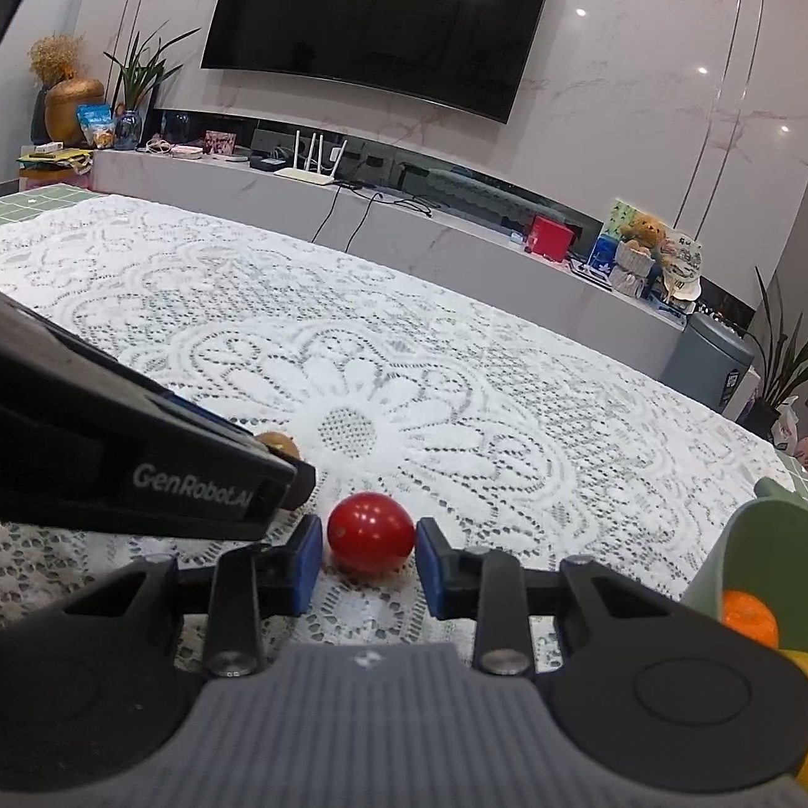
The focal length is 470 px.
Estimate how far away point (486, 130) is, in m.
1.360
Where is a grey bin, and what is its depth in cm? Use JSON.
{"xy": [710, 360], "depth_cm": 108.0}
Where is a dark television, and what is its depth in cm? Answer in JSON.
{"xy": [461, 55], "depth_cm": 116.8}
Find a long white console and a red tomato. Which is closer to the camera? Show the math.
Long white console: pixel (464, 257), depth ≈ 138.4 cm
Red tomato: pixel (371, 534), depth ≈ 13.8 cm
Compare the depths: 13.8 < 138.4
Closer to the camera: red tomato
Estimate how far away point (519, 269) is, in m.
1.352
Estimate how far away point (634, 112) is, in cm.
115.6
